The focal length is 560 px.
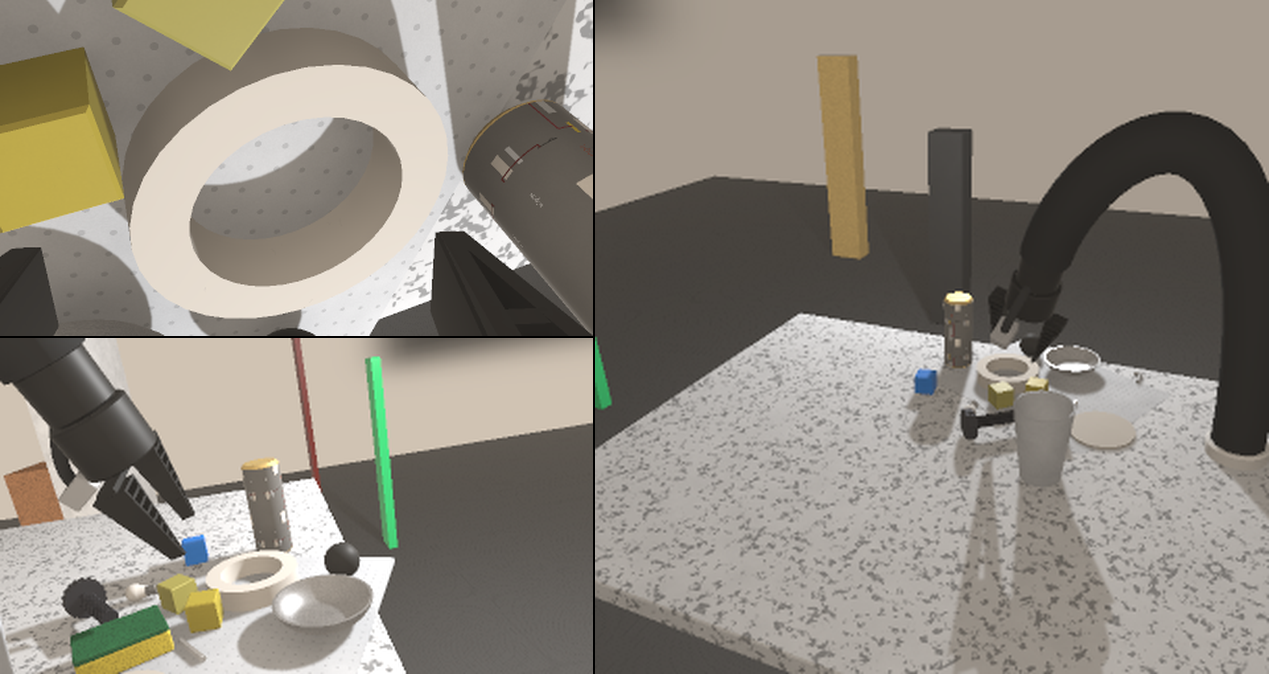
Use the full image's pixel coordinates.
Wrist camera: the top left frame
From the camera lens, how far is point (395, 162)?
0.660 ft

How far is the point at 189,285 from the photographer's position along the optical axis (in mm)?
199

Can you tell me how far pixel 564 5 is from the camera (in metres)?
0.21

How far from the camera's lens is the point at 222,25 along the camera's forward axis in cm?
13.0

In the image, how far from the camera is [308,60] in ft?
0.52

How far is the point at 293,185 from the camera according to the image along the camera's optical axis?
0.719 ft

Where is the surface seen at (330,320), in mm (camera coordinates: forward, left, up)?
(289, -17, -76)

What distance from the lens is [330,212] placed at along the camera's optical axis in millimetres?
235

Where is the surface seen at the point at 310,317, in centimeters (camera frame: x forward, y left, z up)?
(28.0, -0.7, -7.2)

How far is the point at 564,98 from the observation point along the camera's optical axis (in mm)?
241

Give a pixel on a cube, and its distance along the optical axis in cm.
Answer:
[34, 139], 13.4 cm
